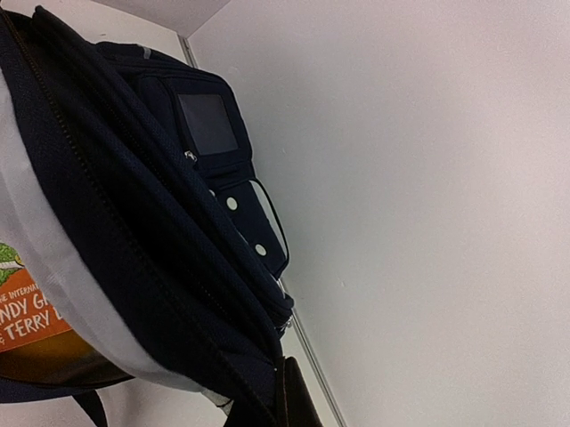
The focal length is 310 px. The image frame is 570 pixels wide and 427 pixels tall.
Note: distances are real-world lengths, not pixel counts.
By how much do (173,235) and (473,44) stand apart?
0.51 meters

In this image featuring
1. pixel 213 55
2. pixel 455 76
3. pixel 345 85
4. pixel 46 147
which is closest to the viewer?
pixel 46 147

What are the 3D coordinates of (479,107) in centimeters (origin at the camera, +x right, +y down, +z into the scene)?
(30.2, -16.1, 37.4)

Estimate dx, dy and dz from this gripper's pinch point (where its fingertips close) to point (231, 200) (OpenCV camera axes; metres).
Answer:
(-0.056, -0.067, 0.251)

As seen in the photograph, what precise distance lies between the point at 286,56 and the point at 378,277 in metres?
0.42

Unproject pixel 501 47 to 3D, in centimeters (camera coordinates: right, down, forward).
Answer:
(34.6, -25.9, 33.9)

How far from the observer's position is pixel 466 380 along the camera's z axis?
16.16 inches

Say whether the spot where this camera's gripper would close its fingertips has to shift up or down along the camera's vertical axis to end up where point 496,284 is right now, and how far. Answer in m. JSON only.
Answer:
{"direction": "down", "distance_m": 0.057}

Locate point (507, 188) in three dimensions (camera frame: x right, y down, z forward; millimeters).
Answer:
(339, -39, 368)

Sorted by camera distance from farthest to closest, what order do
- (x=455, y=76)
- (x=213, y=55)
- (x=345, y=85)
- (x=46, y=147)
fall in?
(x=213, y=55) → (x=345, y=85) → (x=455, y=76) → (x=46, y=147)

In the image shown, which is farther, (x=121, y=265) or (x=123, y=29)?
(x=123, y=29)

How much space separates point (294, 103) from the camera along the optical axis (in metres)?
0.52

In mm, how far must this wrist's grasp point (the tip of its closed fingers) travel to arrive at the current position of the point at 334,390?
538

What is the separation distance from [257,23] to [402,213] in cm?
45.4

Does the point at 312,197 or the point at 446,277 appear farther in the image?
the point at 312,197

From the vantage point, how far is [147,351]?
73 millimetres

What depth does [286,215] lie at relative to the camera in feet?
1.78

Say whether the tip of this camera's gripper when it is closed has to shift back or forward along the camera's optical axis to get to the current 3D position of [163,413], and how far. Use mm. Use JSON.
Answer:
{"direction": "forward", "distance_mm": 165}

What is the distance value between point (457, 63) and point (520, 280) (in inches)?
13.76

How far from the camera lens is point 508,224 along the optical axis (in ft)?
1.22

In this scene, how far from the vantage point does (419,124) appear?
422 mm

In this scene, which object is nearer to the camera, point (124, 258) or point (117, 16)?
point (124, 258)

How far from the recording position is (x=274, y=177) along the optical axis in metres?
0.55

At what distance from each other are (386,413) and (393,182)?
1.431 feet

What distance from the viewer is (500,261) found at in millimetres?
380

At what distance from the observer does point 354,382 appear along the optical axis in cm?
51.0

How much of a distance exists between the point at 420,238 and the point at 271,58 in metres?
0.41
